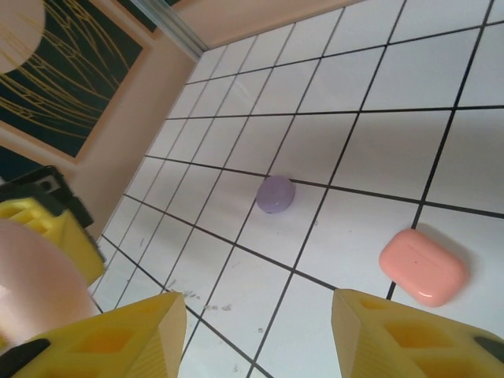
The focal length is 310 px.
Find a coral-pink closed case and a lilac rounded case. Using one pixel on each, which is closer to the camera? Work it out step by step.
Coral-pink closed case: pixel (423, 267), depth ~ 23.3 cm
Lilac rounded case: pixel (276, 194), depth ~ 37.2 cm
Comparison: 23.3 < 37.2
Closer: coral-pink closed case
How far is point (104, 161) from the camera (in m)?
0.726
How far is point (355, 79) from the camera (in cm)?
39.6
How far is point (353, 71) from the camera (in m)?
0.403
